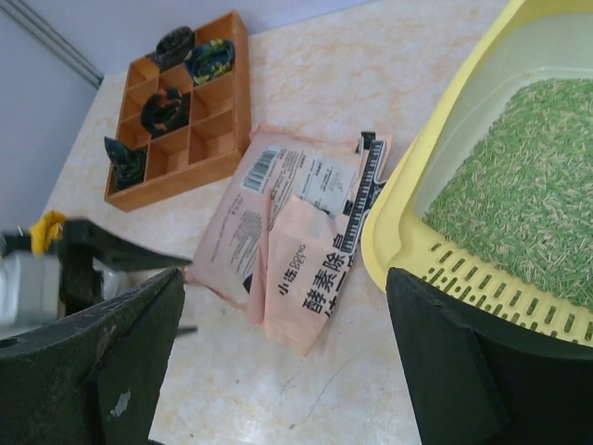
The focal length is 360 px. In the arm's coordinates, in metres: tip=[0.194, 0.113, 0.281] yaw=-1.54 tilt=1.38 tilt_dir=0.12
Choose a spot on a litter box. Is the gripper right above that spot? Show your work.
Litter box: at (540, 39)
Spot straight below the gripper: (397, 359)
Offset right in the image ≈ 0.204 m
Offset up in the image ≈ 0.305 m
Image right, in the arm's axes = (cos(yaw), sin(yaw)) = (cos(-1.54), sin(-1.54)) = (0.031, -1.000)
Image up, in the arm's axes = (-sin(yaw), cos(yaw)) = (1.000, 0.031)
Move = offset right · image right + offset up · image up = 0.204 · (0.031, -1.000) + 0.305 · (1.000, 0.031) = (0.311, -0.195) m
Goal = tip + move = (0.194, 0.113) + (0.311, -0.195) = (0.505, -0.082) m
Length of the move = √(0.311² + (-0.195)²) = 0.367 m
Lined up (within 0.02 m)? 0.367 ≥ 0.02, so no
